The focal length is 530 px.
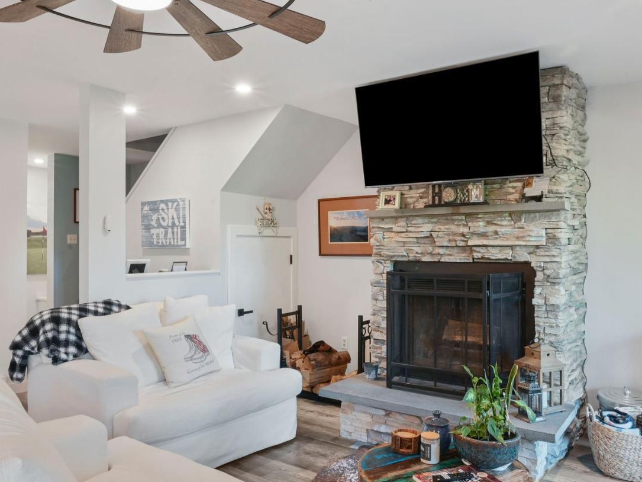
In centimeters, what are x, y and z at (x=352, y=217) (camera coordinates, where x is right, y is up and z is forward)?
(29, 22, 498)

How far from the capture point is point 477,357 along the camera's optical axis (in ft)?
11.2

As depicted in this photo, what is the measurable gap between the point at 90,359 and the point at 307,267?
2.58 m

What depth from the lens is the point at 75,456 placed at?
1.87 metres

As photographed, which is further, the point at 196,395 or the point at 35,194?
the point at 35,194

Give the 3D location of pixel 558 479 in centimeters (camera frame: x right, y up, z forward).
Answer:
(131, -133, 302)

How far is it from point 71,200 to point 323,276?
10.1ft

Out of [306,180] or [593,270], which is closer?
[593,270]

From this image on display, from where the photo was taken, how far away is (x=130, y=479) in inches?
71.5

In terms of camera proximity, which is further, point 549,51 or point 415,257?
point 415,257

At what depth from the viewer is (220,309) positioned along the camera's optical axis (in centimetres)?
367

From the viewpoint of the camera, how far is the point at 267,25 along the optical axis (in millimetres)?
1971

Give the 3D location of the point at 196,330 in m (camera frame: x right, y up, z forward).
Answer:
(-0.81, -0.58, 3.34)

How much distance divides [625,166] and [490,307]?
1448 mm

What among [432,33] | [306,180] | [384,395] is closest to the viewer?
[432,33]

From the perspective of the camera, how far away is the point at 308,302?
525 cm

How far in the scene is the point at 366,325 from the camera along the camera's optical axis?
441 cm

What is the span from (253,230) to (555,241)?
2599 millimetres

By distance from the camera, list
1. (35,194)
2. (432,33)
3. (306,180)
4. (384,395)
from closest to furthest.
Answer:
(432,33) < (384,395) < (306,180) < (35,194)

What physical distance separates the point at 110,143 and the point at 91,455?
7.93ft

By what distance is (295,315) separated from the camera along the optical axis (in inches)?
203

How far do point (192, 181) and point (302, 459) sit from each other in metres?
2.69

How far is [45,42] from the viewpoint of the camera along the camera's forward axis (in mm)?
2857
